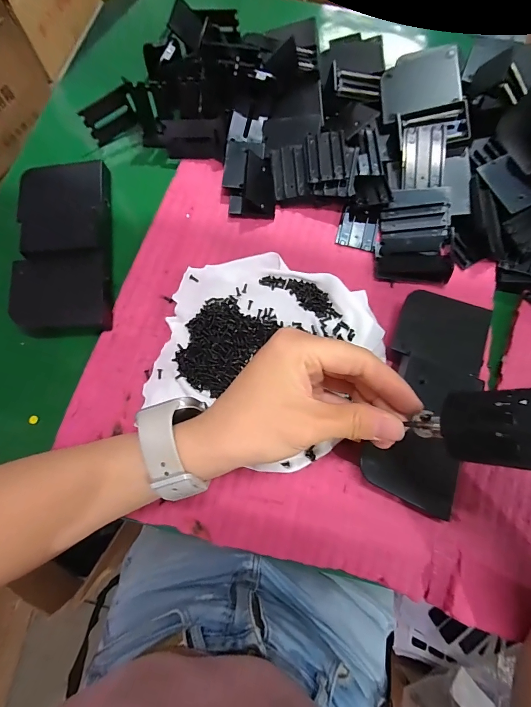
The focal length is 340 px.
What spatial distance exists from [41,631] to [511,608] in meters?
1.13

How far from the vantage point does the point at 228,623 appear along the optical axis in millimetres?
352

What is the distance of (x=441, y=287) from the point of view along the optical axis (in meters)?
0.30

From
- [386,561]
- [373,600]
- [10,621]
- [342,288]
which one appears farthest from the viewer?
[10,621]

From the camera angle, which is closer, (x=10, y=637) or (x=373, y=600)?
(x=373, y=600)

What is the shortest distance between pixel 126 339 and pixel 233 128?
0.23m

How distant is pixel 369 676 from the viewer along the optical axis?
0.40 metres

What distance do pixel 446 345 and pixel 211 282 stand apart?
22.5 cm

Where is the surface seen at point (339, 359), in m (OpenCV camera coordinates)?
(0.041, 0.003, 0.192)

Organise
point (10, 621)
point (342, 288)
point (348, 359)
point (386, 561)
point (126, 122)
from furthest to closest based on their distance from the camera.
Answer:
point (10, 621) → point (126, 122) → point (342, 288) → point (386, 561) → point (348, 359)

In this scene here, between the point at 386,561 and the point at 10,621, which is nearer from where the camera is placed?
the point at 386,561

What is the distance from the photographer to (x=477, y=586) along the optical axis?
0.24 m

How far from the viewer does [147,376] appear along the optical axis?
27.8cm

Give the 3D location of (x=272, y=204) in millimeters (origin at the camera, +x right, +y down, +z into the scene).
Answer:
(7, -138, 318)

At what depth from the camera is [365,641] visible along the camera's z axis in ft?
1.34

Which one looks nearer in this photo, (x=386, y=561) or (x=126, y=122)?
(x=386, y=561)

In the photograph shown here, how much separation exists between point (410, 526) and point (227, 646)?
233 mm

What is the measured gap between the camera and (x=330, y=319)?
0.29 m

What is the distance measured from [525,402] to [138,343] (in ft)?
0.84

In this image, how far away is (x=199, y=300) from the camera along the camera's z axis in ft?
0.96

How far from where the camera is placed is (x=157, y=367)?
0.28 metres

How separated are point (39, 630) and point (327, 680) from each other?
3.039ft

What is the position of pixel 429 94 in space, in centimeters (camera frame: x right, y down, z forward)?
(15.5, -24.5, 32.5)
